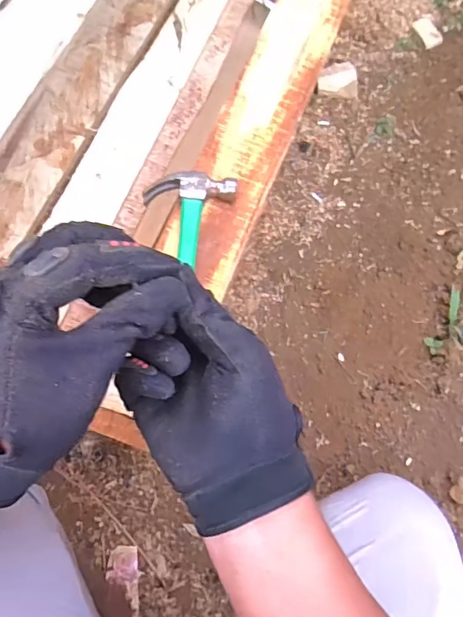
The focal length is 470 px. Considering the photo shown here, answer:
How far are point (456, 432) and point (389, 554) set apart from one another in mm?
256

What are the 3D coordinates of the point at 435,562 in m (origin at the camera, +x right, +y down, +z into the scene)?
(0.230, 0.286, 0.529)

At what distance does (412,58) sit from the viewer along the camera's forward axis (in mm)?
1059

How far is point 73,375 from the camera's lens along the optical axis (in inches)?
9.27

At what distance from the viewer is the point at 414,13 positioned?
1.099 meters

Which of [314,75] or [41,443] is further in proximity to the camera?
[314,75]

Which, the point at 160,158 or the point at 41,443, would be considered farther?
the point at 160,158

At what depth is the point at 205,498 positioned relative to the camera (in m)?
0.265

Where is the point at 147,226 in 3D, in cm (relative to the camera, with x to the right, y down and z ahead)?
(-11.8, -11.5, 65.9)

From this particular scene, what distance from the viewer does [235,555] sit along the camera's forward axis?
0.885 feet

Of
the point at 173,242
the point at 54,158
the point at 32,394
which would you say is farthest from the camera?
the point at 54,158

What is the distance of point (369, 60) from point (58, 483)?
1084 millimetres

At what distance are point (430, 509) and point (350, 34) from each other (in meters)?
1.029

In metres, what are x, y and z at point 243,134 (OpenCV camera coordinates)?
(0.014, -0.201, 0.542)

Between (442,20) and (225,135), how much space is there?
0.857 meters

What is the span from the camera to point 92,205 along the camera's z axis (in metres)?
0.477

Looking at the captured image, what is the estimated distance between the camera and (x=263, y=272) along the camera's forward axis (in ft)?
2.926

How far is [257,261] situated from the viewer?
2.961 feet

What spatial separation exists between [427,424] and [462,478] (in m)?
0.089

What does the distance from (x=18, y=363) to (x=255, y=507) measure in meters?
0.147

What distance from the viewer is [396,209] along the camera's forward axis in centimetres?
89.6

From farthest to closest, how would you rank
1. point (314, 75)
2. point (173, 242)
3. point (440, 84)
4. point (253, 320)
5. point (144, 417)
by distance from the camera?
1. point (440, 84)
2. point (253, 320)
3. point (314, 75)
4. point (173, 242)
5. point (144, 417)

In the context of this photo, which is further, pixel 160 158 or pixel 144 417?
pixel 160 158
